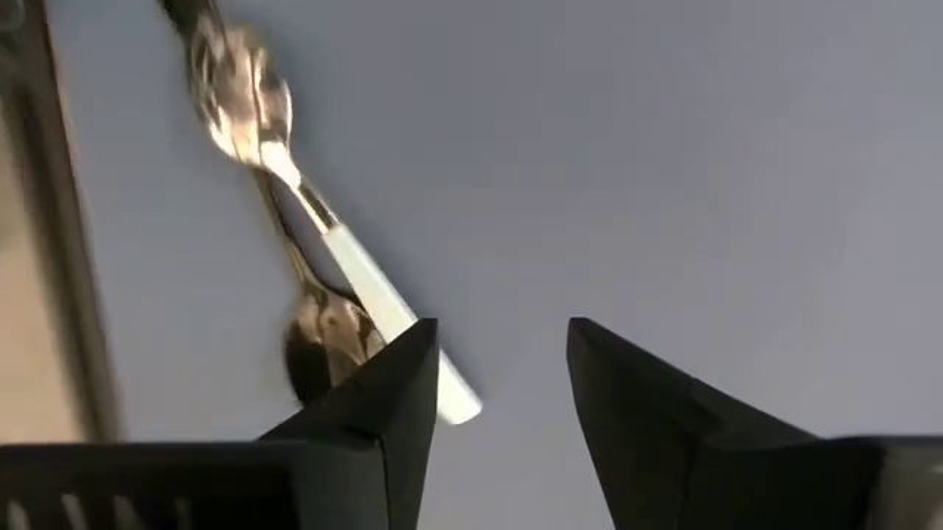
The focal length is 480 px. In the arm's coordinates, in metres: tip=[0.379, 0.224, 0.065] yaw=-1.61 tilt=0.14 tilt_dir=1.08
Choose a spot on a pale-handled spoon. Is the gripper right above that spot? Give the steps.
Pale-handled spoon: pixel (317, 221)
Where the gripper would land: (520, 268)
Error right in the picture ≈ -0.069 m
Error up in the picture ≈ 0.016 m
Picture right, in the arm's axes = (cos(yaw), sin(yaw)) = (cos(-1.61), sin(-1.61)) = (-0.039, -0.999)
Picture up, in the arm's axes = (-sin(yaw), cos(yaw)) = (0.999, -0.039)
Move = error right × picture right + error up × picture up = -0.069 × (-0.039, -0.999) + 0.016 × (0.999, -0.039) = (0.019, 0.068) m
Target = tip + move = (0.379, 0.224) + (0.019, 0.068) = (0.398, 0.292) m
Distance to move = √(0.019² + 0.068²) = 0.071 m
Lined up (within 0.02 m)? 0.071 ≥ 0.02, so no
